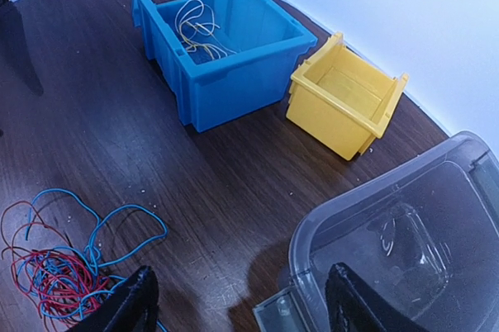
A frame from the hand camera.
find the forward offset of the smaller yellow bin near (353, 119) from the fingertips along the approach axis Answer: 20.0cm forward.
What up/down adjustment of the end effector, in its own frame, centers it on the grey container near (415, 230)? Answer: Move the gripper 13.9cm down.
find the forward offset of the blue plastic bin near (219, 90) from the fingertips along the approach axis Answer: 21.9cm forward.
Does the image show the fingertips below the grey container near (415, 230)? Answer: Yes.
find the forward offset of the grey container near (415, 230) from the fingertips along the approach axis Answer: 14.9cm forward.
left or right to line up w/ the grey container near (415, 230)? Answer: Easy: right.
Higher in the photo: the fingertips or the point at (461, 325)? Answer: In the photo, the fingertips appear higher than the point at (461, 325).
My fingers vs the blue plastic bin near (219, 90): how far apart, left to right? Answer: Close to 2.2cm to the left.
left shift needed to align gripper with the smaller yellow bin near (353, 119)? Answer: No
